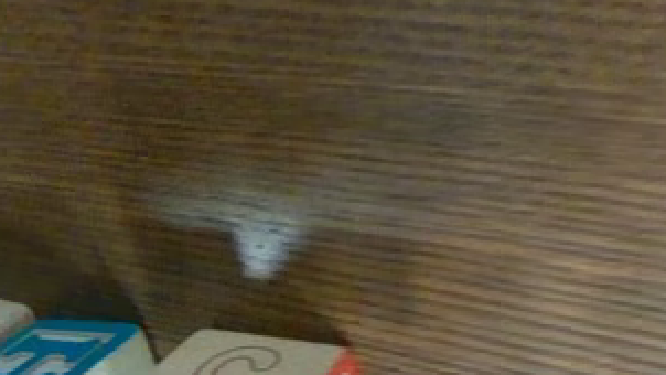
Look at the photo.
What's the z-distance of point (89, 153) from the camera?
approximately 13.4 cm
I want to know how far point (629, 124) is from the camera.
approximately 8.6 cm
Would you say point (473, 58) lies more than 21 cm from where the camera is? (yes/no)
no
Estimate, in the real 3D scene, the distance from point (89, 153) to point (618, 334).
approximately 9.5 cm
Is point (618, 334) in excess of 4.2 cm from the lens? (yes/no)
yes
